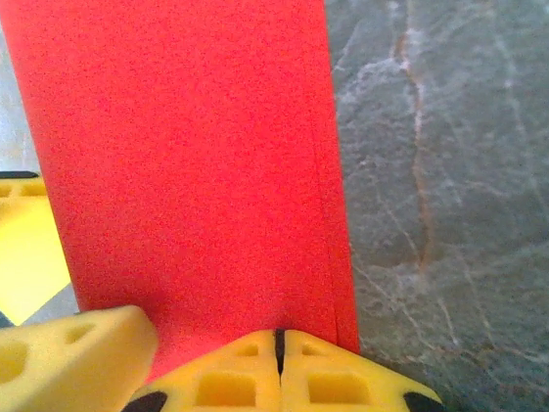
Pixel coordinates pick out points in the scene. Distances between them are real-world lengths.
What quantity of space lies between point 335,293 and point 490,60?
0.049 meters

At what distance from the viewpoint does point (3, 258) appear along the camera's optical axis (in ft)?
0.438

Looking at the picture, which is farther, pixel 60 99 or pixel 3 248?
pixel 3 248

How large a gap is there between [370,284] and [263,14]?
0.176 ft

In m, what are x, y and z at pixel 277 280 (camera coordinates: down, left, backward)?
(0.016, -0.001, -0.085)

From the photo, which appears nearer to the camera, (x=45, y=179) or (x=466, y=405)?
(x=466, y=405)

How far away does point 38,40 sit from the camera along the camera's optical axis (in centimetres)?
9.6

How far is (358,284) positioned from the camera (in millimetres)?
73

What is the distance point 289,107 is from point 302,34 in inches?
0.50

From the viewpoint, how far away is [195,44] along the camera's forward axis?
0.079 meters

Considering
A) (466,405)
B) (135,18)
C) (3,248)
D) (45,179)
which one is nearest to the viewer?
(466,405)

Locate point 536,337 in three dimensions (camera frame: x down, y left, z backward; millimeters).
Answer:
(19, -37, -53)

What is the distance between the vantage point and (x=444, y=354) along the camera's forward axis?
64mm

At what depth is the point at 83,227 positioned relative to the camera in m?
0.105

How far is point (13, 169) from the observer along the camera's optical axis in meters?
0.270

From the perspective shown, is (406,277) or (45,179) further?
(45,179)

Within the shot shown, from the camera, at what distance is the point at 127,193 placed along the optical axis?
0.098 metres

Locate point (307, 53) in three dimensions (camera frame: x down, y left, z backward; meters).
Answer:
(-0.027, -0.006, -0.067)

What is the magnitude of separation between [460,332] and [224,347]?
0.046 meters

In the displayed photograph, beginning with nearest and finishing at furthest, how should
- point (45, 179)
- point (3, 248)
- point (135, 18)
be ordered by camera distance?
point (135, 18) → point (45, 179) → point (3, 248)

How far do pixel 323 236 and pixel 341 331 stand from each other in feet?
0.068

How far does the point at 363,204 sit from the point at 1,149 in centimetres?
30.3

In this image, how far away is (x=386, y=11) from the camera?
0.057 m
